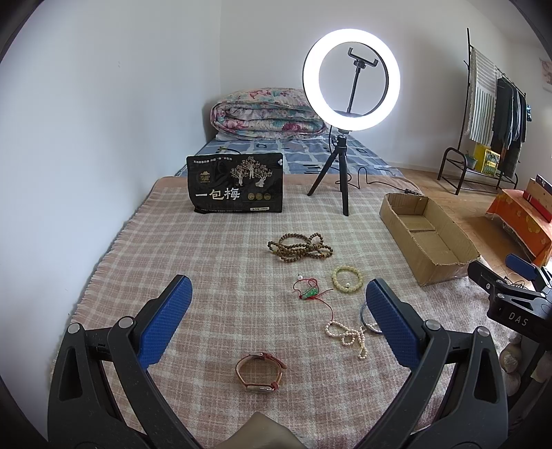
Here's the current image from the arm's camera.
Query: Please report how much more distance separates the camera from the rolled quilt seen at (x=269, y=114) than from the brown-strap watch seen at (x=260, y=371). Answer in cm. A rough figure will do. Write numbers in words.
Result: ninety-four centimetres
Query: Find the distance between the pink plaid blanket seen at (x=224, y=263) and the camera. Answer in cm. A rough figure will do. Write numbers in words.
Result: thirty-eight centimetres
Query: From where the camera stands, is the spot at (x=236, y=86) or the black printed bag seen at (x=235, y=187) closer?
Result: the black printed bag seen at (x=235, y=187)
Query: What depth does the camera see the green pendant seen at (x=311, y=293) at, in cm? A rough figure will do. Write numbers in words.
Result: thirty-three centimetres
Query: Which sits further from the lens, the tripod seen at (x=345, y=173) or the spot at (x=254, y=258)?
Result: the tripod seen at (x=345, y=173)
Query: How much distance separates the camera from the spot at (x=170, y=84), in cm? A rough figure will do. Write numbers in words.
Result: sixty-five centimetres
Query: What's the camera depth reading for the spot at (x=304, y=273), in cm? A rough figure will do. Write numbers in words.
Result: thirty-seven centimetres
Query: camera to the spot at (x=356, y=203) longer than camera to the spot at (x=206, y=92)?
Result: no
